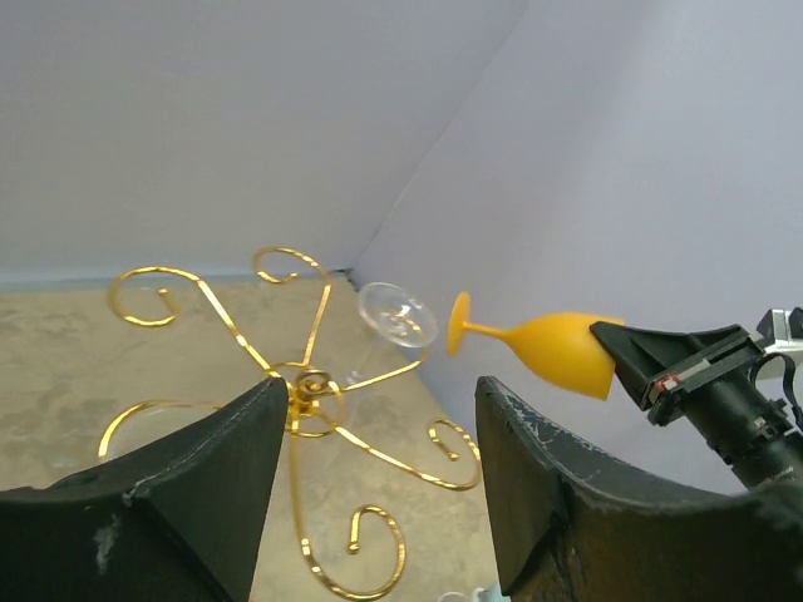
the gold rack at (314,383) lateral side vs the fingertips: Left.
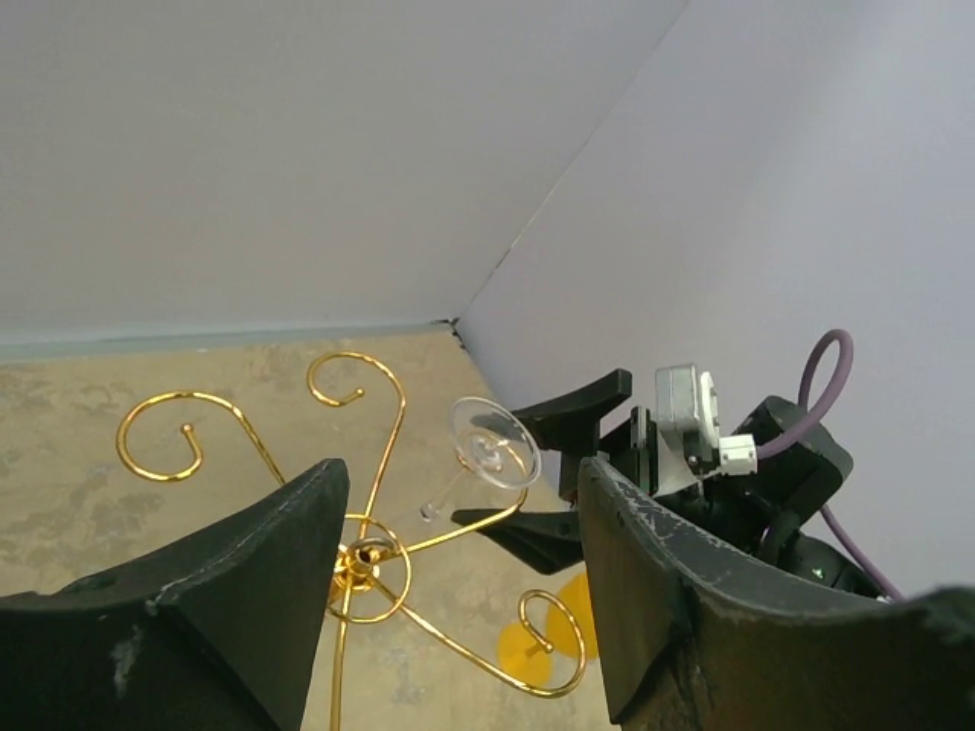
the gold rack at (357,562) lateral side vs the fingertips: Left.
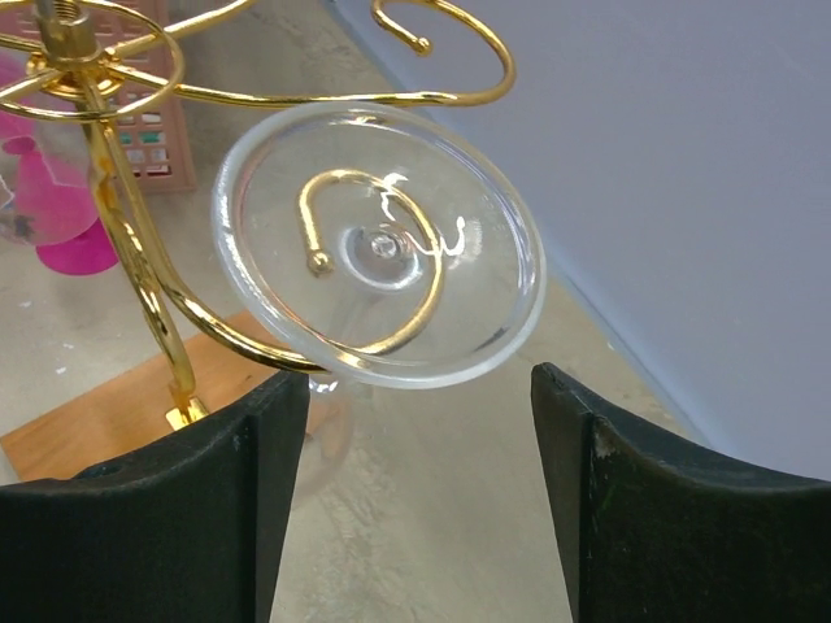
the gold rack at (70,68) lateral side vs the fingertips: Left.
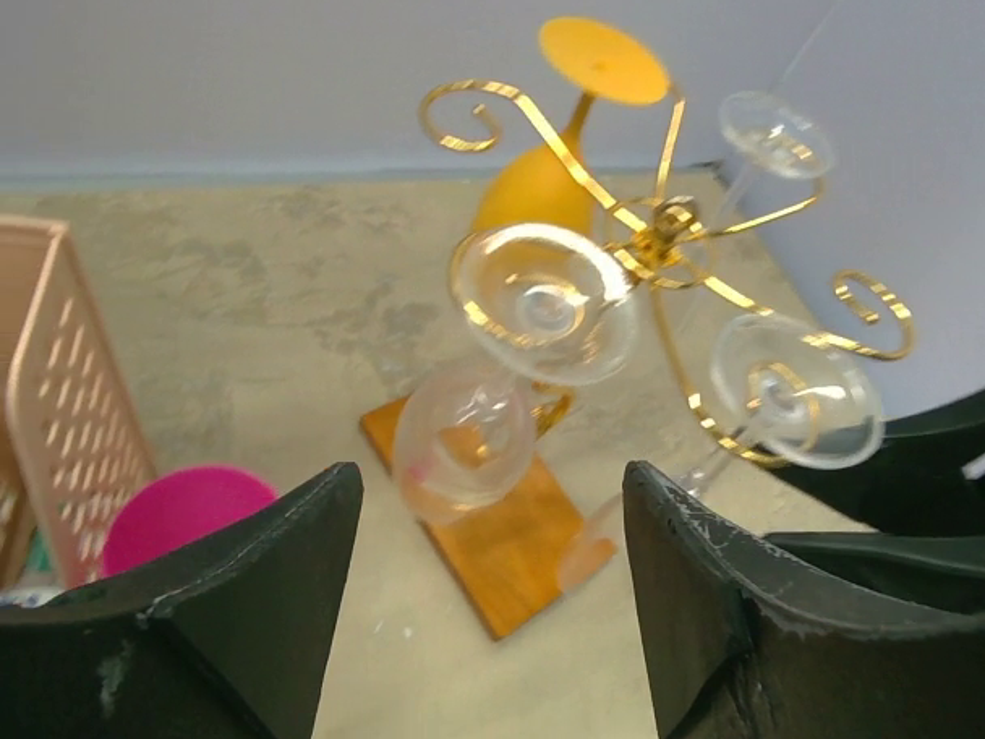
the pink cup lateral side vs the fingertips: Left.
